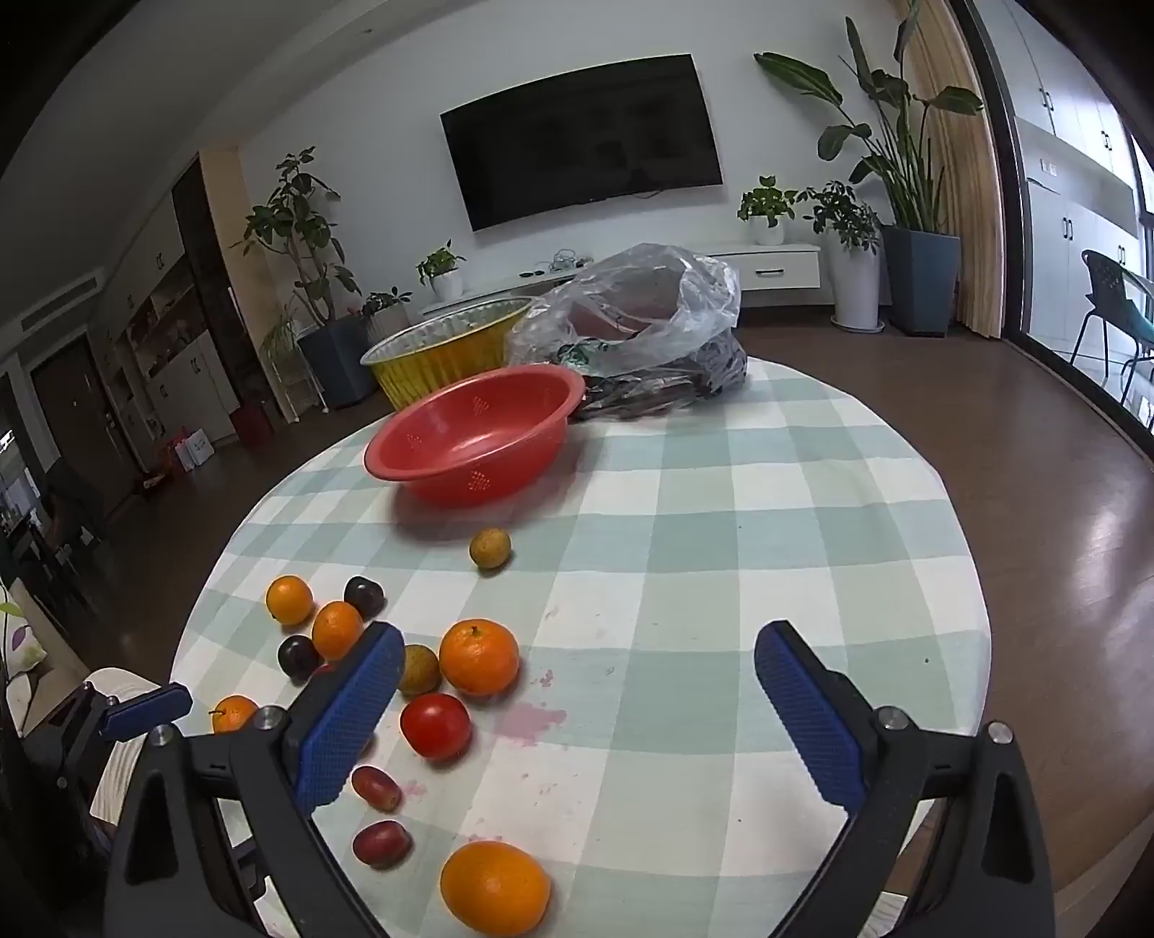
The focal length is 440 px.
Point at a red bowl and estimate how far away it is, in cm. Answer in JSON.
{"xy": [482, 460], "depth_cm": 28.8}
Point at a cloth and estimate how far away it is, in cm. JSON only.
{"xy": [639, 760], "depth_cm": 16.3}
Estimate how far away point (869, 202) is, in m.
1.501
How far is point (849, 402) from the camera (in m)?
0.357
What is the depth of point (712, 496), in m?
0.293
